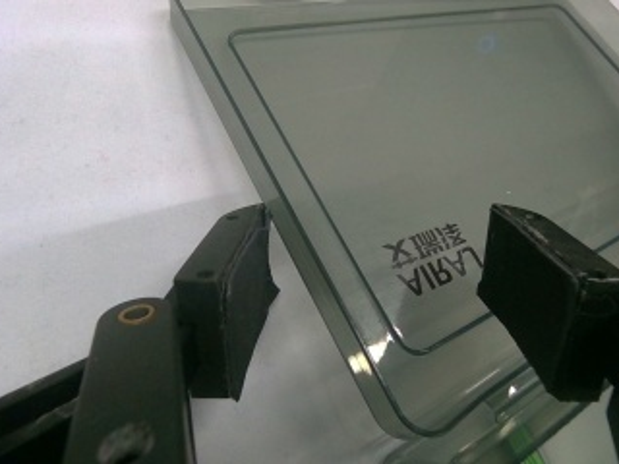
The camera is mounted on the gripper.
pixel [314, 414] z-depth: 10 cm.
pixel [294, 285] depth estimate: 10 cm.
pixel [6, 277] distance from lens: 9 cm.
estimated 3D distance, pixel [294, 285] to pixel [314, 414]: 3 cm.
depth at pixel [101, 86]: 11 cm.
